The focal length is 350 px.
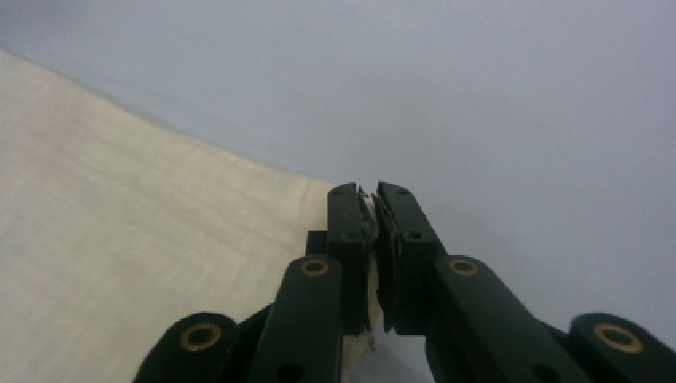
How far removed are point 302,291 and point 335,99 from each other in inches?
4.82

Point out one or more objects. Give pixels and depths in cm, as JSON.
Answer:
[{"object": "cloth", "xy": [144, 238], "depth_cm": 14.2}]

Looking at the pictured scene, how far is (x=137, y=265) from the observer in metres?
0.14

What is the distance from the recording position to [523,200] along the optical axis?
13.6 cm

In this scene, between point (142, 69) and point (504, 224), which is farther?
point (142, 69)

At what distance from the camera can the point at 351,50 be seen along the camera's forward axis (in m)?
0.18

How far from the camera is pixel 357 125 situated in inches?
6.32

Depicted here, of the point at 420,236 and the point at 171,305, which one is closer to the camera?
the point at 420,236

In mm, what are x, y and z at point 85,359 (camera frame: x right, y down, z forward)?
(-89, 60, 121)

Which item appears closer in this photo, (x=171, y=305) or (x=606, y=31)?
(x=171, y=305)

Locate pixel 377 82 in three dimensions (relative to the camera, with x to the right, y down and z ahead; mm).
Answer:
(20, -54, 172)

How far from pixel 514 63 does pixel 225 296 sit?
170 mm

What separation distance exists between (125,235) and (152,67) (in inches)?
3.92

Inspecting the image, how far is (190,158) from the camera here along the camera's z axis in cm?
15.9

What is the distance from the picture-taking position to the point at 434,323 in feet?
0.24

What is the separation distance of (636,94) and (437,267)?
0.498ft

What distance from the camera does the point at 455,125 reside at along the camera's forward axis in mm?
156

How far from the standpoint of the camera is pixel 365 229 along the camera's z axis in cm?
8.8
